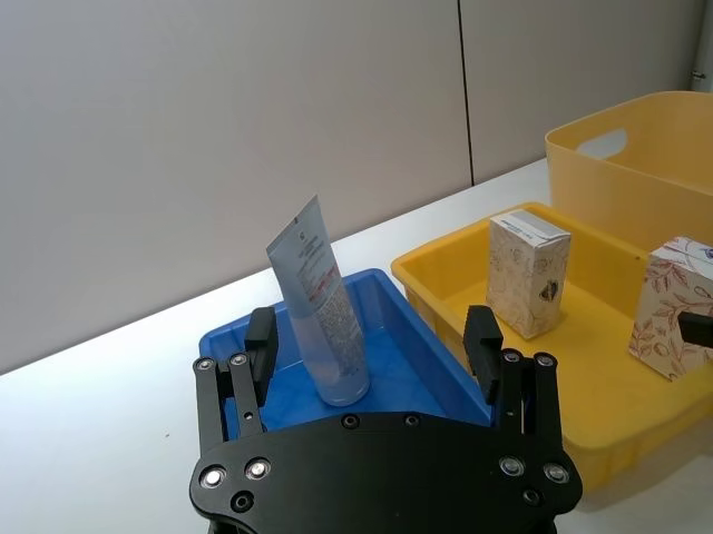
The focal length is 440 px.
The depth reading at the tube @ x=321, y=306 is 292 mm.
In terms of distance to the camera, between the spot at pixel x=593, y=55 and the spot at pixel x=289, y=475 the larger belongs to the spot at pixel x=593, y=55.
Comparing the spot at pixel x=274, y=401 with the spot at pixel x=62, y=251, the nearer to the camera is the spot at pixel x=274, y=401.
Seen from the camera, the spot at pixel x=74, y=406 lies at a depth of 414 mm.
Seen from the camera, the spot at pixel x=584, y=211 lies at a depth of 420 mm.
